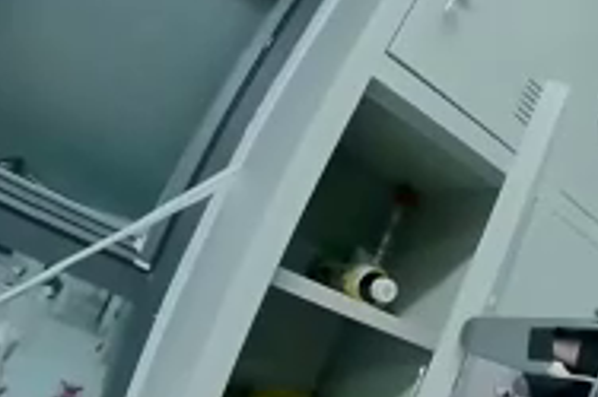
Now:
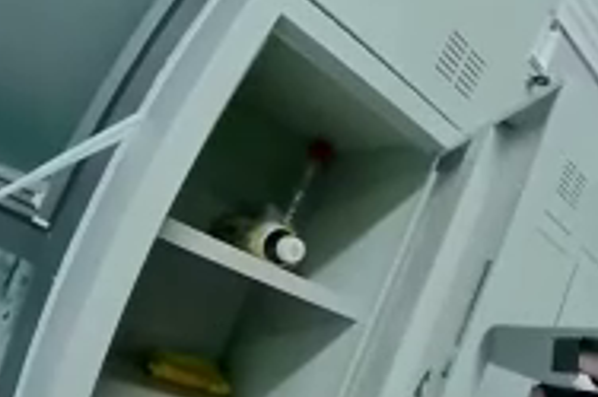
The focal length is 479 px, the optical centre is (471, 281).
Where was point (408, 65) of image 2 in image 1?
[489, 115]
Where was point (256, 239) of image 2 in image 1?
[351, 281]
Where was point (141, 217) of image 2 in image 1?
[256, 266]
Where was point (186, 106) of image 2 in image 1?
[291, 165]
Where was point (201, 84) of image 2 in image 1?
[304, 144]
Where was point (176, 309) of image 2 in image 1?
[274, 347]
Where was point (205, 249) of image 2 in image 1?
[307, 292]
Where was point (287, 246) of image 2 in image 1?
[380, 286]
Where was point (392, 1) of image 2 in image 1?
[471, 56]
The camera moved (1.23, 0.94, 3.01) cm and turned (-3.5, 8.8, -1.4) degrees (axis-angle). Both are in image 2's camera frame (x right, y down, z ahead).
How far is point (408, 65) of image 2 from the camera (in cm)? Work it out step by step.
Same point in image 1: (489, 115)
Lens distortion: too large to triangulate
Estimated depth ≈ 50.5 cm
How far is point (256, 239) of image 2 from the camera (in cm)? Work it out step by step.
Same point in image 1: (351, 281)
Lens distortion: too large to triangulate
Estimated depth ≈ 58.7 cm
